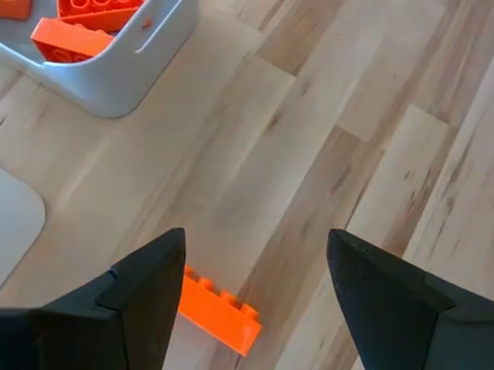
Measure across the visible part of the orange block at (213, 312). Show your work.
Actual size ≈ 2.5 cm
Endpoints: (203, 329), (228, 291)
Size in pixels = sqrt((228 - 203)^2 + (329 - 291)^2) = 45 px
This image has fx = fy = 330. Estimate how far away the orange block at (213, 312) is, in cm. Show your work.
Depth = focal length * actual size / size in pixels = 330 * 2.5 / 45 = 18.3 cm
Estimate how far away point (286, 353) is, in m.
0.22
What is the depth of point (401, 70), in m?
0.27
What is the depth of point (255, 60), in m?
0.27
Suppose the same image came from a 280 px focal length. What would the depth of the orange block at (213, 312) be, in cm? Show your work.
Depth = focal length * actual size / size in pixels = 280 * 2.5 / 45 = 15.6 cm
